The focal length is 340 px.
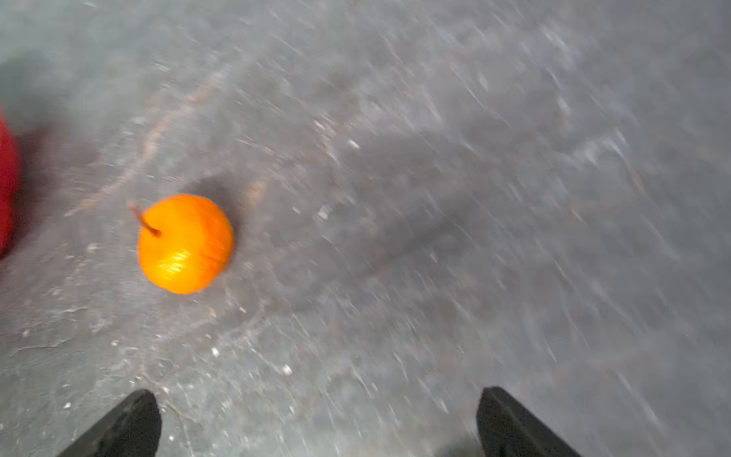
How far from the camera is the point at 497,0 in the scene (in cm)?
22.6

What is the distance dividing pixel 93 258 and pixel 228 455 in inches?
7.09

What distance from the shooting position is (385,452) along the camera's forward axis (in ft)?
0.61

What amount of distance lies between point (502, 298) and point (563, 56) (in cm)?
13.6

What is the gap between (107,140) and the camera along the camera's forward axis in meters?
0.27

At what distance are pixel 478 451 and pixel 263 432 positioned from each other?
0.392 ft

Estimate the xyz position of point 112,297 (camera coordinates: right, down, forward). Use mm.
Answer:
(-196, 50, 237)

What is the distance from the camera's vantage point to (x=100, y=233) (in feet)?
0.82

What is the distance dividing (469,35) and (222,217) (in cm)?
19.4

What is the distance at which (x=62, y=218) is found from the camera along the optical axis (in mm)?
261

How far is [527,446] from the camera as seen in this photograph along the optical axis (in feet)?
0.26

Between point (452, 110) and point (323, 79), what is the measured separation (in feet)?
0.30

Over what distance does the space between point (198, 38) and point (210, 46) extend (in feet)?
0.06

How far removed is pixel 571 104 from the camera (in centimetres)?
20.5

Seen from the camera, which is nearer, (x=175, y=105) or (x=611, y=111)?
(x=611, y=111)

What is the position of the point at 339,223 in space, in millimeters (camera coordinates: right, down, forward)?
(-18, -3, 216)

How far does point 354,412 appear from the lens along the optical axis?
19.3 cm

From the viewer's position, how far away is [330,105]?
23.3 centimetres

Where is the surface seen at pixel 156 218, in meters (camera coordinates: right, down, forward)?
(-0.130, -0.006, 0.193)

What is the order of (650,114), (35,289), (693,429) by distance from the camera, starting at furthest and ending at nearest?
1. (35,289)
2. (650,114)
3. (693,429)

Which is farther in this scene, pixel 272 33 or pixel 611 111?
pixel 272 33

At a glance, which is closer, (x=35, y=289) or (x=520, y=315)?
(x=520, y=315)

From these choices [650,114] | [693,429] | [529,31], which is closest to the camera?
[693,429]
